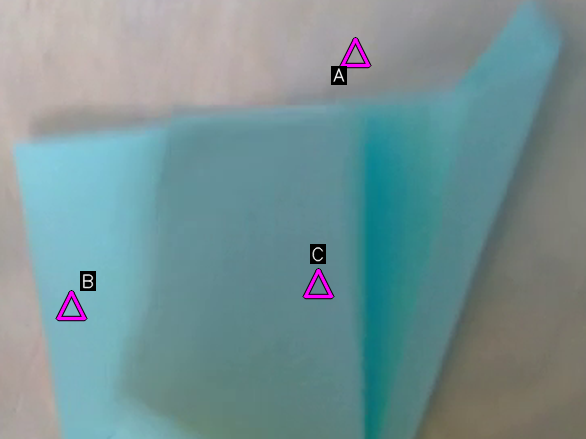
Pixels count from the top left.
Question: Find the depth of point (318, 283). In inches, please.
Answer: About 3.0 inches.

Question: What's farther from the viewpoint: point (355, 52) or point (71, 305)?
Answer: Point (71, 305).

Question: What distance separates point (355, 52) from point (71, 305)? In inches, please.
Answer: About 2.5 inches.

